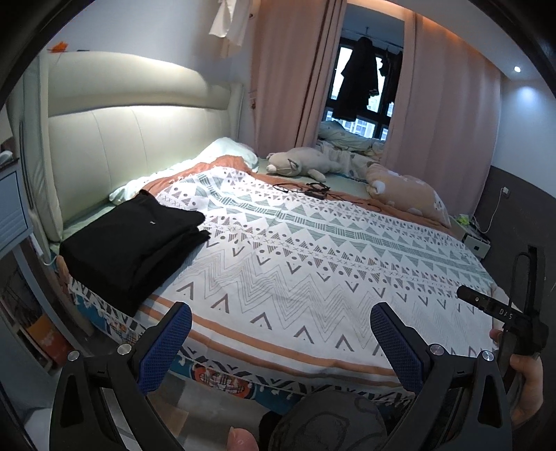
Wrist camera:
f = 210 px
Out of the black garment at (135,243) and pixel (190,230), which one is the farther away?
Pixel (190,230)

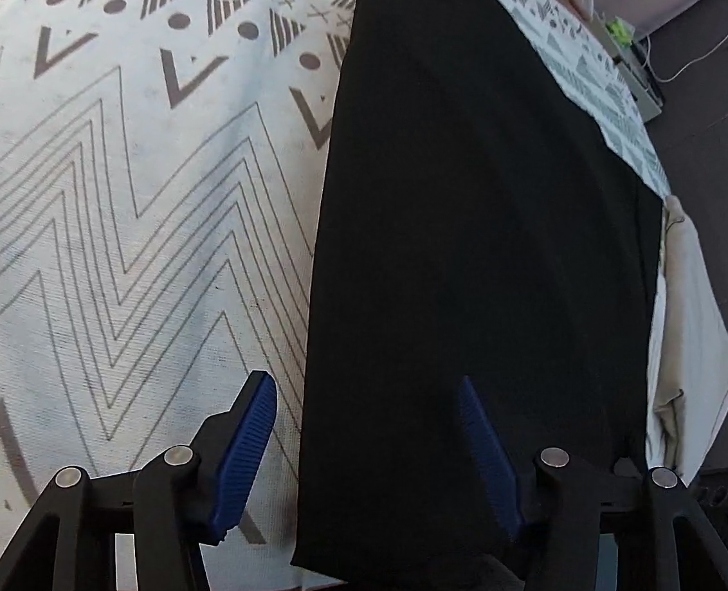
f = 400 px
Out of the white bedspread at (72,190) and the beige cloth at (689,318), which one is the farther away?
The beige cloth

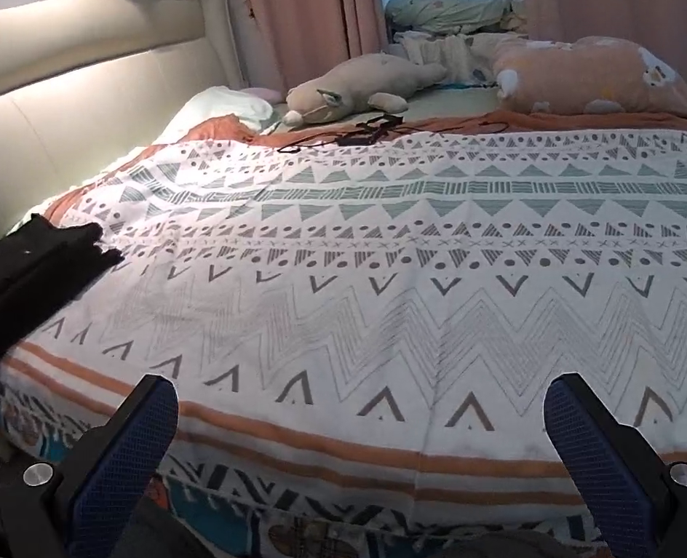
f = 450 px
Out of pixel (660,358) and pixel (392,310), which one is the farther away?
Pixel (392,310)

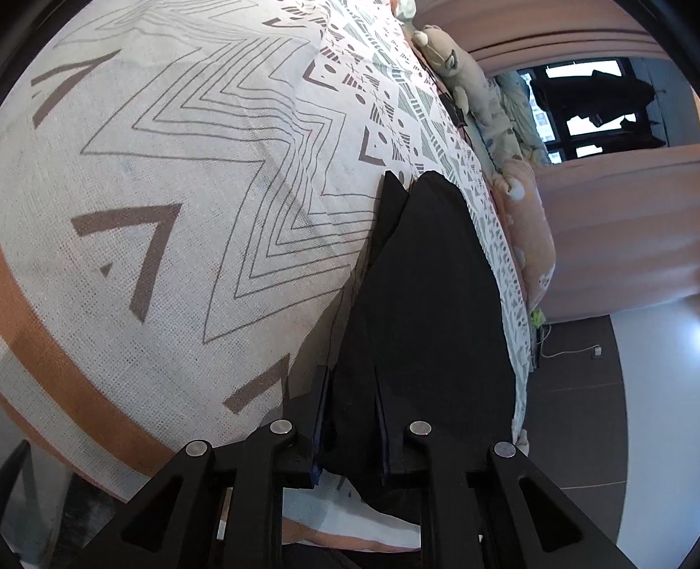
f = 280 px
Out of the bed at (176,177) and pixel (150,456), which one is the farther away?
The bed at (176,177)

